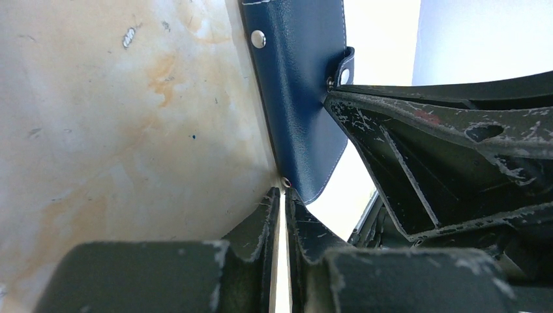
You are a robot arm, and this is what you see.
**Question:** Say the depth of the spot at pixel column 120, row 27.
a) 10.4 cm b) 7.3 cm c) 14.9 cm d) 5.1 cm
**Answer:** b)

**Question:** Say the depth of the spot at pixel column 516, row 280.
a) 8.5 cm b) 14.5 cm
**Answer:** a)

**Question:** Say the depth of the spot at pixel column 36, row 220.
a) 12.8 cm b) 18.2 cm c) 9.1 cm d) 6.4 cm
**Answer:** d)

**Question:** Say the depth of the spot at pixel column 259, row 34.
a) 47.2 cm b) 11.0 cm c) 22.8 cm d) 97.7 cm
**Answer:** b)

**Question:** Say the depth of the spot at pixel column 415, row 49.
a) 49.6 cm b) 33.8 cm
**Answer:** a)

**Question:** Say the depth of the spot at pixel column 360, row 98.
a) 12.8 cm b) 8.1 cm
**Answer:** a)

